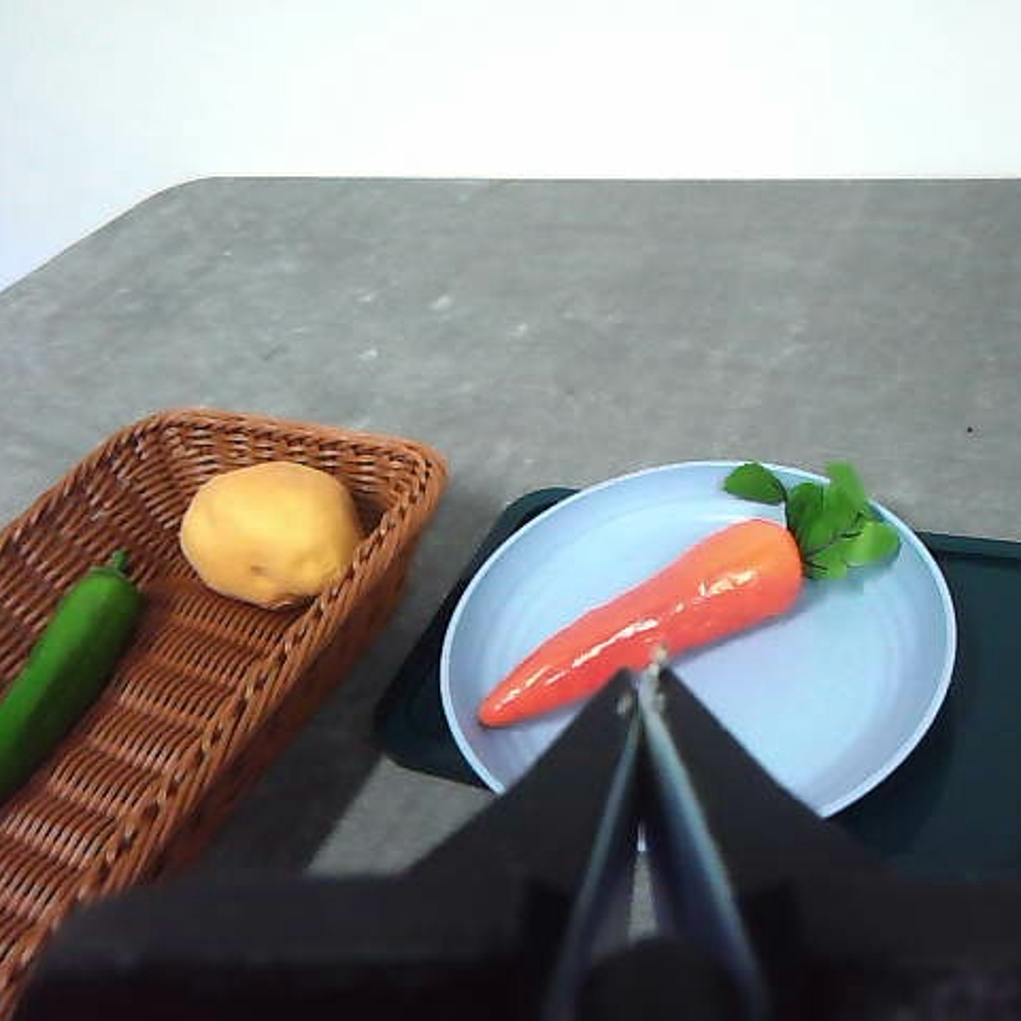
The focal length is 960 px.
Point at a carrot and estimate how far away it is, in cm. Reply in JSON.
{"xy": [737, 579], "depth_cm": 37.1}
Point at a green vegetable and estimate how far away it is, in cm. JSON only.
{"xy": [75, 658], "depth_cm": 40.0}
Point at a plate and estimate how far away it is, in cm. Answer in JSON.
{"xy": [830, 690], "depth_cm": 36.5}
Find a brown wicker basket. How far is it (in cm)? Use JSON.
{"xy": [222, 732], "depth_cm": 33.0}
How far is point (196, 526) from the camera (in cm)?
41.3
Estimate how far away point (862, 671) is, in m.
0.368
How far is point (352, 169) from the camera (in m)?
0.863
